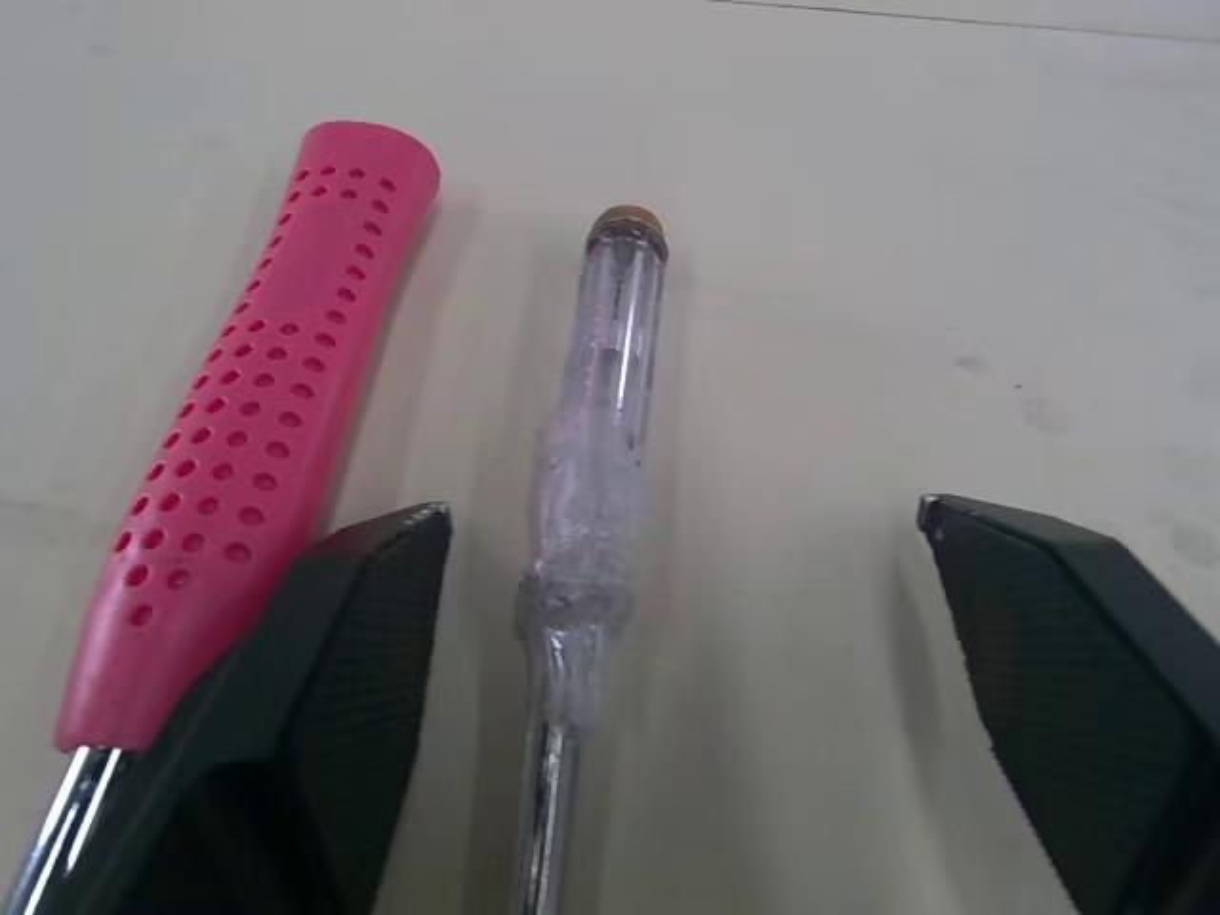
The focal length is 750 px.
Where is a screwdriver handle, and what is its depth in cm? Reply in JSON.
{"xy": [225, 504], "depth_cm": 9.2}
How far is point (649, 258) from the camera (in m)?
0.130
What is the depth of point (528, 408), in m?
0.116
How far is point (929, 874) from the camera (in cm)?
8.6
